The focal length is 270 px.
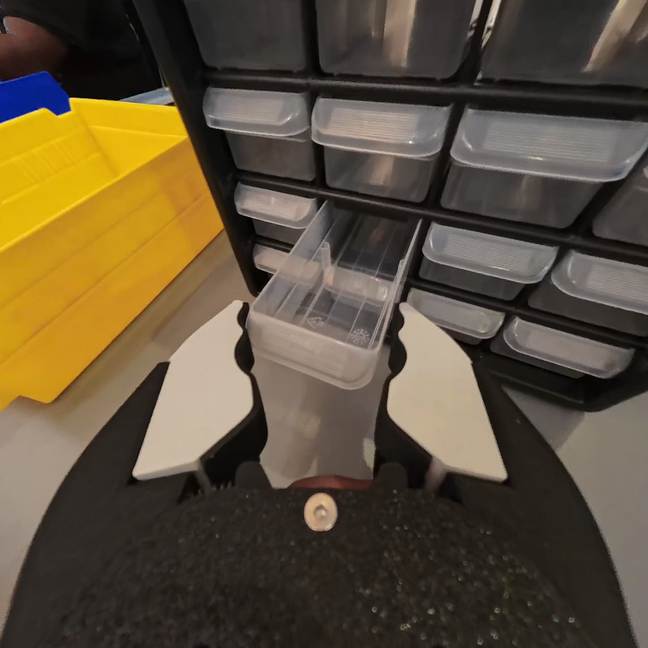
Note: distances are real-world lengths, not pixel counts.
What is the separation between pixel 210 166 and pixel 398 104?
0.344 ft

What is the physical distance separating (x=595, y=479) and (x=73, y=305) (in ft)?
1.153

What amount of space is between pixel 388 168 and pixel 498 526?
0.441 ft

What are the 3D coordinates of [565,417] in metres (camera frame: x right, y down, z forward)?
(0.159, 0.062, 0.179)

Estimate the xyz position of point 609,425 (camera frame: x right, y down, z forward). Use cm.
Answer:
(18.3, 6.5, 17.4)

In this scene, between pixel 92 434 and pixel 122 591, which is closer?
pixel 122 591

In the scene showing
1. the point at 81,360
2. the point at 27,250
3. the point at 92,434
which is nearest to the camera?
the point at 27,250

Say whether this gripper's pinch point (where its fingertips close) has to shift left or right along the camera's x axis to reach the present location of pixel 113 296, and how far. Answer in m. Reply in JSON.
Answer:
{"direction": "left", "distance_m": 0.168}

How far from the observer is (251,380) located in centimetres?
8.2

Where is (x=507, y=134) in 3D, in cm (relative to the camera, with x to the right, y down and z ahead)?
(6.4, -6.6, 9.5)

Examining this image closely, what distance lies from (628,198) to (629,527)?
0.168 m

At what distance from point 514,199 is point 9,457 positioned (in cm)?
33.0

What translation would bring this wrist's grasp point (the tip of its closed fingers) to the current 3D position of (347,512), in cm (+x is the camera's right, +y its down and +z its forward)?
(0.5, 4.4, -9.4)

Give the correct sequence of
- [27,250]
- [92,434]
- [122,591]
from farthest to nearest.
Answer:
[92,434]
[27,250]
[122,591]

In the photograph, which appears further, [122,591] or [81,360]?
[81,360]

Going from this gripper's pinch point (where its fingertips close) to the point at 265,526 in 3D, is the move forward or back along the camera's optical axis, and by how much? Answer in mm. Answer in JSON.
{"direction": "back", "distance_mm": 96}

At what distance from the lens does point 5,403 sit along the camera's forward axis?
17.2cm

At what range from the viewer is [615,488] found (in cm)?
15.4

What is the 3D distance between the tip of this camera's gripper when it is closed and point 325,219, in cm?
5.2

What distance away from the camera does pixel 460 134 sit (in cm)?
10.0

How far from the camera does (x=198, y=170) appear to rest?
25.6 cm

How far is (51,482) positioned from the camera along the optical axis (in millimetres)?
172

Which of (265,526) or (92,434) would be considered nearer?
(265,526)

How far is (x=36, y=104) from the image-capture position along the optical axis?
56.4 cm

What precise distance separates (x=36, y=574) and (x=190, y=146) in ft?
0.933

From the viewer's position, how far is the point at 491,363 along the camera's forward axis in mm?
184

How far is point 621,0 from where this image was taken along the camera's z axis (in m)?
0.070
